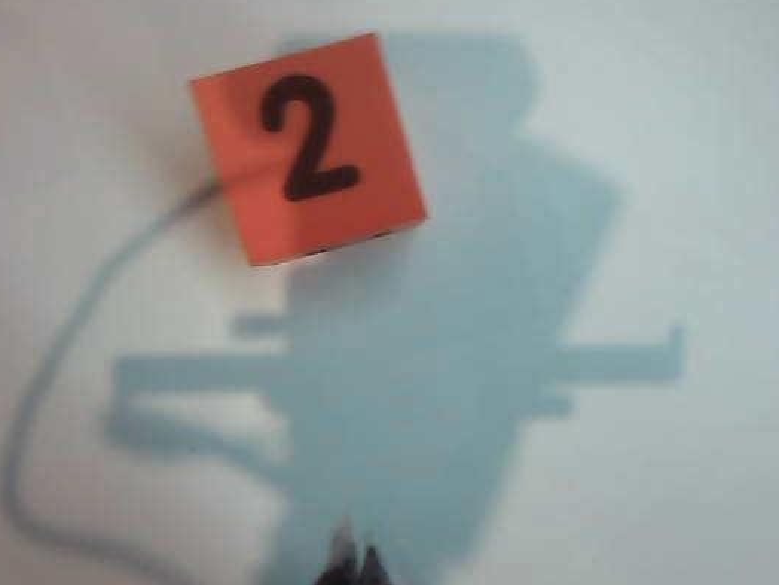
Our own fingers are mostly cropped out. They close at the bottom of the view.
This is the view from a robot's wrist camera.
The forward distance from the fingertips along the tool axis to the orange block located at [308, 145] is 10.9 centimeters.
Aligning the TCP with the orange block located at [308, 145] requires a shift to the left.
